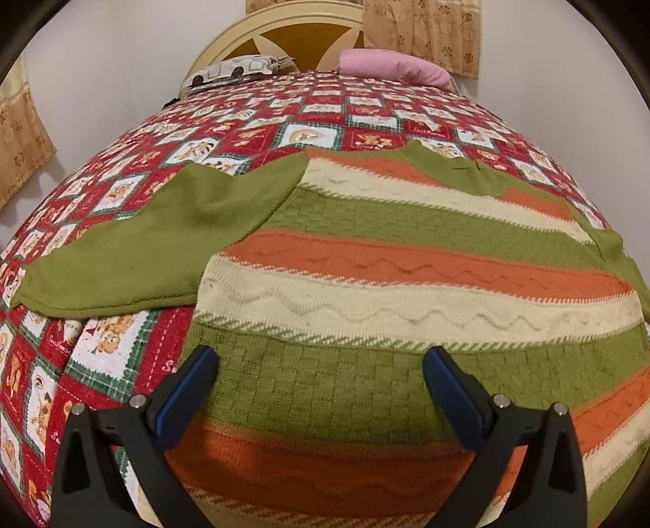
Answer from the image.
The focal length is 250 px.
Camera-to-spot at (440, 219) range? 17.1 centimeters
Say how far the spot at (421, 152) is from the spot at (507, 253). 16.4 centimeters
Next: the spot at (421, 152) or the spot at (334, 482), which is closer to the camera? the spot at (334, 482)
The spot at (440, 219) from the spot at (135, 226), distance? 26.9 centimeters
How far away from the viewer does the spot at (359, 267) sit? 13.8 centimeters
